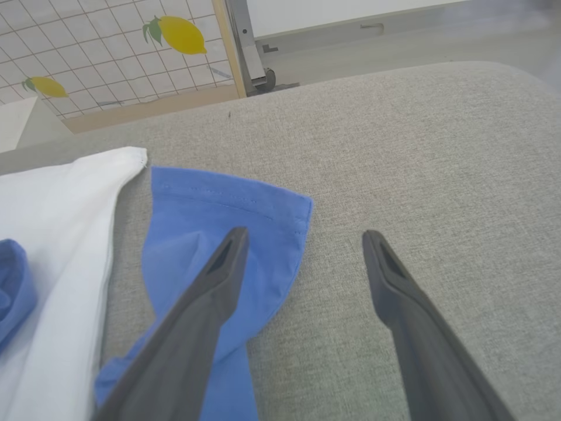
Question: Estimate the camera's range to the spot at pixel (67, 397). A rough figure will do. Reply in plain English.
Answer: The range from the camera to the spot at pixel (67, 397) is 14 centimeters.

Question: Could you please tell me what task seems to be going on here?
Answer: The gripper seems to be handling or arranging a piece of blue fabric.

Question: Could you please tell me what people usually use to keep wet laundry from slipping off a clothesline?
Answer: Clothespins

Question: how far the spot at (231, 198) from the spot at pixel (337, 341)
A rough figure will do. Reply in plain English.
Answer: The distance of the spot at (231, 198) from the spot at pixel (337, 341) is about 9 centimeters.

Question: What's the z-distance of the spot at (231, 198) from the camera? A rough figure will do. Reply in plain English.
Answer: The spot at (231, 198) sits 16 centimeters from the camera.

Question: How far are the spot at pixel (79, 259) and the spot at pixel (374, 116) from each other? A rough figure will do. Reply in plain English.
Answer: distance from the spot at pixel (79, 259) to the spot at pixel (374, 116) is roughly 22 centimeters

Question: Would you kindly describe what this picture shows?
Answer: Two dark gripper fingers reach over a grey-beige surface with blue and white fabric on it, in front of a tiled wall decorated with lemons.

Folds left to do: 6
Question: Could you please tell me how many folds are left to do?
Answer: 6 folds

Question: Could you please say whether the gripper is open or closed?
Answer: The gripper is open.

